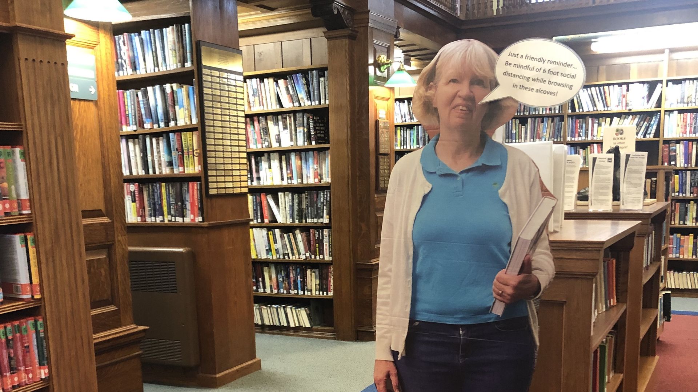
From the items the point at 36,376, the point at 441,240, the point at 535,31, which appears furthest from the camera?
the point at 535,31

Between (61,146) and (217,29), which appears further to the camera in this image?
(217,29)

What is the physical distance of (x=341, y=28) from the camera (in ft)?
12.0

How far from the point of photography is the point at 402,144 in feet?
18.6

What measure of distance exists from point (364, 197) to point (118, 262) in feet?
5.91

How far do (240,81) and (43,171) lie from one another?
1498mm

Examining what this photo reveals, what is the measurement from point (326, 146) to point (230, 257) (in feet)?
3.88

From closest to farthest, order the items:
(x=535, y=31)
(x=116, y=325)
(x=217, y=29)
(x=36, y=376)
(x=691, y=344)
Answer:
(x=36, y=376)
(x=116, y=325)
(x=217, y=29)
(x=691, y=344)
(x=535, y=31)

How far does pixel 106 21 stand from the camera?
2.48 metres

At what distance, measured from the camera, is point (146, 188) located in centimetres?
330

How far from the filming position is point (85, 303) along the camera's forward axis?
215cm

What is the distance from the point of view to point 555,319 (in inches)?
56.7

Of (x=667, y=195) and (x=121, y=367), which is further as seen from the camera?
(x=667, y=195)

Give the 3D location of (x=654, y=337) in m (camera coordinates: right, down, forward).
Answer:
(1.88, 0.87, 3.14)

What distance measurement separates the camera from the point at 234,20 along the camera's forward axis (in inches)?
125

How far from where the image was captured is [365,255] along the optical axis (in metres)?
3.83

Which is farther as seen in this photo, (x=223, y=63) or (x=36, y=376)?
(x=223, y=63)

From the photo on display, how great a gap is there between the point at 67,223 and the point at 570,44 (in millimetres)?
4812

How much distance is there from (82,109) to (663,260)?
12.6ft

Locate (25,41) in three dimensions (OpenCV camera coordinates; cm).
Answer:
(-121, -58, 192)

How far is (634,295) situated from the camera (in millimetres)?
2258

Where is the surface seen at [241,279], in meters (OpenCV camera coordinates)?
(-0.68, 0.53, 3.27)

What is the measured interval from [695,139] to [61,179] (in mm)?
5530
